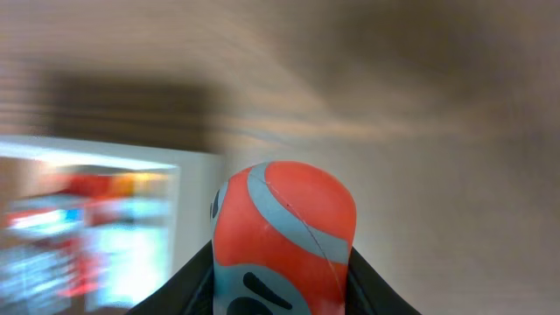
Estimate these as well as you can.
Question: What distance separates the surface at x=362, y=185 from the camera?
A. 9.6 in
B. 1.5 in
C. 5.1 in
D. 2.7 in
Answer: A.

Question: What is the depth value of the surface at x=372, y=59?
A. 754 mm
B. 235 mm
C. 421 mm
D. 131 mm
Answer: B.

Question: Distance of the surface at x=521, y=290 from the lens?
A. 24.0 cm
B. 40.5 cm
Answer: A.

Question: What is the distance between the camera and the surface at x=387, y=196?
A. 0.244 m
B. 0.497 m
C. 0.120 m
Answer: A.

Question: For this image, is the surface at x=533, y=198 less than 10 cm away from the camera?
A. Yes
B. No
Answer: B.

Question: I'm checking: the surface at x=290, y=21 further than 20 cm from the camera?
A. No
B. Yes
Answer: B.

